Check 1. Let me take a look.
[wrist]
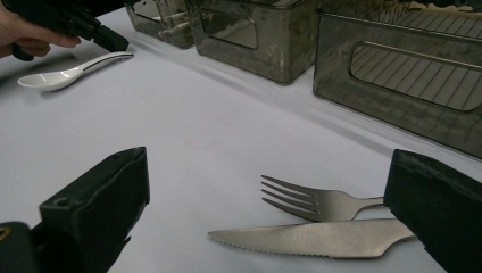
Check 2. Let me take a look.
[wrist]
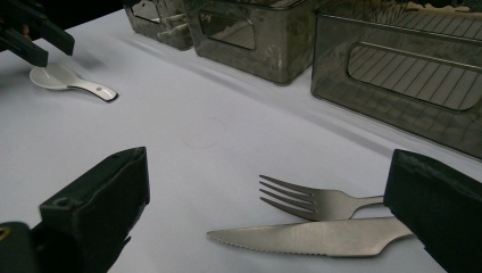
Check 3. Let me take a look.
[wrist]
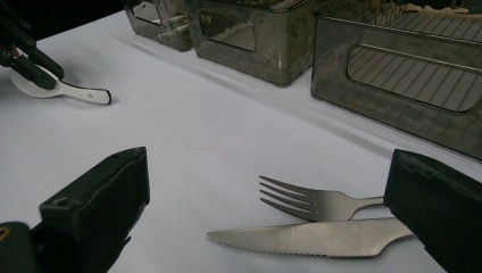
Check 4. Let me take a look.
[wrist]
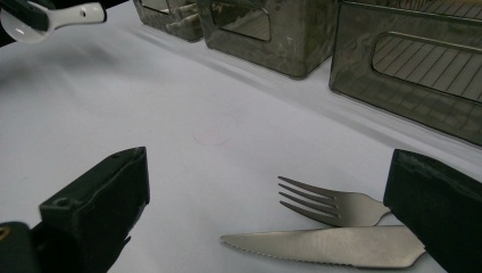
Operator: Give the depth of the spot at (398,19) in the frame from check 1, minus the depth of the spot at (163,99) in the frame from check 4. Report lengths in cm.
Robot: 8.0 cm.
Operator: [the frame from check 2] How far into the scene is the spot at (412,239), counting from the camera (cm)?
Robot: Approx. 13.7 cm.
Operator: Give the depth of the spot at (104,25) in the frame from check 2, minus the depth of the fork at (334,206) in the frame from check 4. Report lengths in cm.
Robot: 32.3 cm.
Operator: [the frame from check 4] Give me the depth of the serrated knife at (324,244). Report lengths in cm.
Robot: Approx. 13.5 cm.
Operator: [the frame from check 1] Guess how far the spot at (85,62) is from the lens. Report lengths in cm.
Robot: Approx. 36.3 cm.
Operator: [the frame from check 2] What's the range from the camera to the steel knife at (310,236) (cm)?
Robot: Approx. 14.6 cm.
